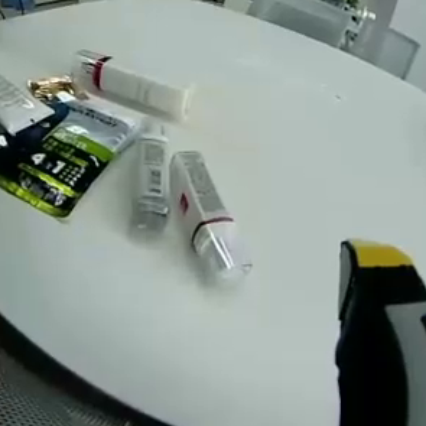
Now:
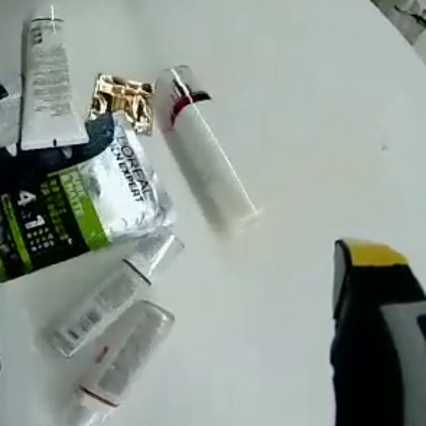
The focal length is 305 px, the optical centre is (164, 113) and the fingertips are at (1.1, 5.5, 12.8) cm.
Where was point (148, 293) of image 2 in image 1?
[174, 148]
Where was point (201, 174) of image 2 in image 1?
[136, 99]
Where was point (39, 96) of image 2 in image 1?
[0, 99]
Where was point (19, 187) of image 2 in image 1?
[28, 154]
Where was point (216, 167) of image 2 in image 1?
[145, 86]
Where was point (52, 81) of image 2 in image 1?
[3, 89]
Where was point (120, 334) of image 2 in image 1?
[182, 181]
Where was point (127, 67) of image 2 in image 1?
[42, 74]
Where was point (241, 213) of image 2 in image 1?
[180, 98]
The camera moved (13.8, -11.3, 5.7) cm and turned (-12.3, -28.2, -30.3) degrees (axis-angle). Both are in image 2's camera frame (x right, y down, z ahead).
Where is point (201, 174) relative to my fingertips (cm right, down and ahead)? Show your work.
Same point in image 1: (136, 99)
Lens distortion: small
With the camera's turn undone = (136, 99) rotated by (12.3, 28.2, 30.3) degrees = (320, 58)
Parallax in x = 320 - 201 = 119 px
Pixels from centre = 320 - 164 = 156 px
Depth = (focal length × move right - pixels from centre × move ahead) / parallax = (305 × 13.8 - 156 × 5.7) / 119 = (4209 - 889.2) / 119 = 3319.8 / 119 = 27.9 cm
Right of the camera = (x - centre x) × depth / focal length = (201 - 164) × 27.9 / 305 = 3.4 cm
Down from the camera = (y - centre y) × depth / focal length = (174 - 113) × 27.9 / 305 = 5.6 cm
Offset = (right, down, depth) - fingertips = (3.4, 5.6, 27.9) - (1.1, 5.5, 12.8) = (2.3, 0.1, 15.1) cm
Would closing now pinch that exact spot? no
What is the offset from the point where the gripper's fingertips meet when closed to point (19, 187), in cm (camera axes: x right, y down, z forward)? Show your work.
Same point in image 1: (28, 154)
Lens distortion: large, but it mostly cancels out here
With the camera's turn undone = (28, 154) rotated by (12.3, 28.2, 30.3) degrees = (195, 58)
Parallax in x = 195 - 19 = 176 px
Pixels from centre = 195 - 164 = 31 px
Depth = (focal length × move right - pixels from centre × move ahead) / parallax = (305 × 13.8 - 31 × 5.7) / 176 = (4209 - 176.7) / 176 = 4032.3 / 176 = 22.9 cm
Right of the camera ≈ -12.1 cm
Down from the camera ≈ 6.2 cm
Offset = (right, down, depth) - fingertips = (-12.1, 6.2, 22.9) - (1.1, 5.5, 12.8) = (-13.2, 0.7, 10.1) cm
Would closing now pinch that exact spot? no
